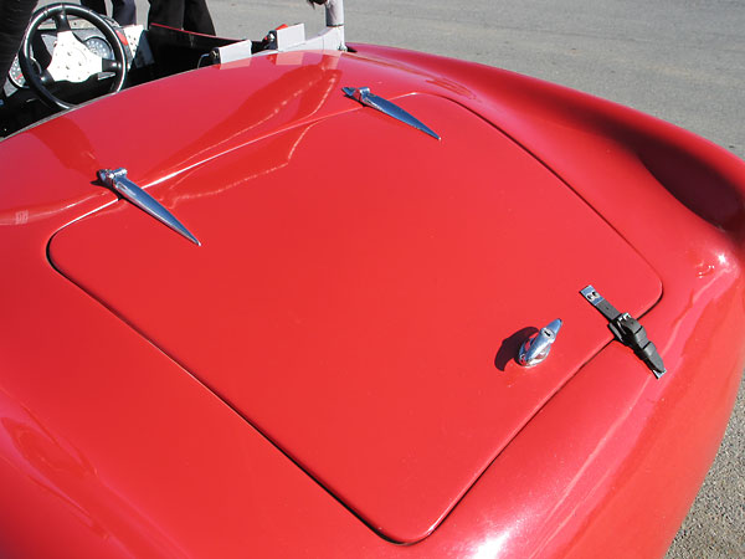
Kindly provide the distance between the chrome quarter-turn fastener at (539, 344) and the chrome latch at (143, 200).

Approx. 0.55 metres.

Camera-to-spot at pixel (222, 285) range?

Approx. 1.33 metres.

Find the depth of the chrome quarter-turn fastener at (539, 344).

Approx. 1.29 metres.

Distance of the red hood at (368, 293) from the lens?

Approx. 1.35 metres.

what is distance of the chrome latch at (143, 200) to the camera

Approx. 1.42 metres.

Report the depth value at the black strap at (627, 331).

Approx. 1.37 metres.

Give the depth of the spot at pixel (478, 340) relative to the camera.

Approx. 1.32 metres.

